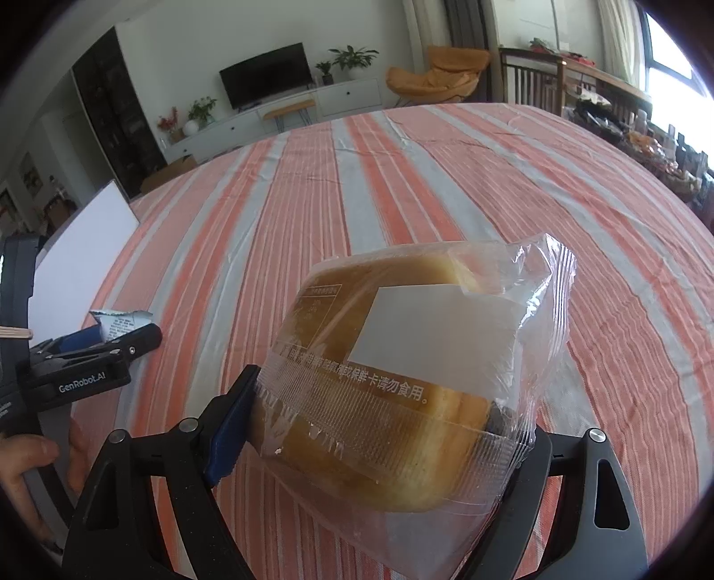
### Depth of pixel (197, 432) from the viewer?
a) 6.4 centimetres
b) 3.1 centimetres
a)

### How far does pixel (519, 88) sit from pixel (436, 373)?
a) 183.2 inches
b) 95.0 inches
b)

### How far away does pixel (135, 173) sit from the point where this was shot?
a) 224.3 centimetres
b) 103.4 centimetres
a)

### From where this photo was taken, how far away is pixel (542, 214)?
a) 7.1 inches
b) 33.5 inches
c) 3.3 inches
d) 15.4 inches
a)

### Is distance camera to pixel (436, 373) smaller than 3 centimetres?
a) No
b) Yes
a)

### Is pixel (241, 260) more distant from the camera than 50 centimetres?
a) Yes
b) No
b)

